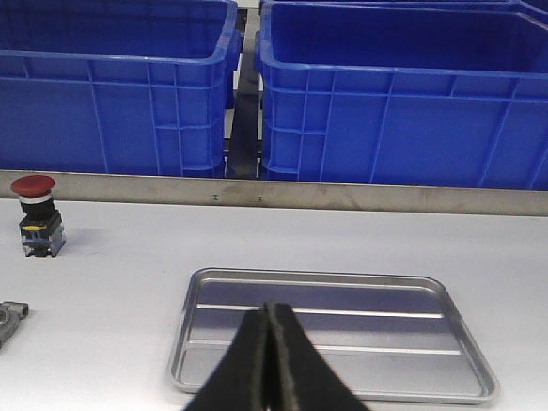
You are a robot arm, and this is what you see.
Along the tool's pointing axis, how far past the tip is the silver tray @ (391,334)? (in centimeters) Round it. 23 cm.
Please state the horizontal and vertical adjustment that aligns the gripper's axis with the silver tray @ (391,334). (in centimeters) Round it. Right by 10 cm, then down by 16 cm.
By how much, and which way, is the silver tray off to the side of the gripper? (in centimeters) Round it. Right by 10 cm.
